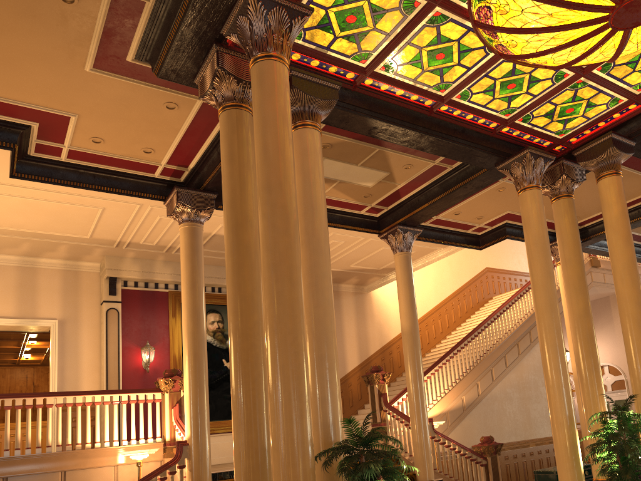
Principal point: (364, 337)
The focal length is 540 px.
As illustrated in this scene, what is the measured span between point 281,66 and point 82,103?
10.4 feet

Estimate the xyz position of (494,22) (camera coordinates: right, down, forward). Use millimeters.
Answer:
(1305, -3230, 5589)

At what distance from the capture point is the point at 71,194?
9.06 m

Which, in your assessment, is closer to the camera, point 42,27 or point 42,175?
point 42,27

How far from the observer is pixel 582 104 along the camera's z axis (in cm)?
769

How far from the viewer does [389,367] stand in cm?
1661

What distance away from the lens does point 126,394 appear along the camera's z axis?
8.70 m

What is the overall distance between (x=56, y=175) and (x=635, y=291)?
8.53 m

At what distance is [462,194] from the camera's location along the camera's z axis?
9613 millimetres

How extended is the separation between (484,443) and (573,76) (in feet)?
23.0

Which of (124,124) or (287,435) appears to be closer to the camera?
(287,435)

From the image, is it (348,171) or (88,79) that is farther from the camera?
(348,171)

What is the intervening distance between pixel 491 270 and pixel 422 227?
358 inches

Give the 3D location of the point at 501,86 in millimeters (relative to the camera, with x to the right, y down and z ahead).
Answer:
(1755, -3262, 7082)

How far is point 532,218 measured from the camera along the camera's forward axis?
27.0 feet

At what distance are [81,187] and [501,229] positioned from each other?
27.6 feet

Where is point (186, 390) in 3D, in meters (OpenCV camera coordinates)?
(-2.60, 0.78, 8.03)

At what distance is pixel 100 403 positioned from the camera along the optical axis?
847cm

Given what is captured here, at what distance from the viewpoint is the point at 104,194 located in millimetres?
9209

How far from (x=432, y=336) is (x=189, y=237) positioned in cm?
1080

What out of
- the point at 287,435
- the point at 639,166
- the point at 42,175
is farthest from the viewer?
the point at 639,166

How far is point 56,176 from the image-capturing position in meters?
7.87

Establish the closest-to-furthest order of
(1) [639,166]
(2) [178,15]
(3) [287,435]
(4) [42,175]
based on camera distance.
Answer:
(3) [287,435], (2) [178,15], (4) [42,175], (1) [639,166]
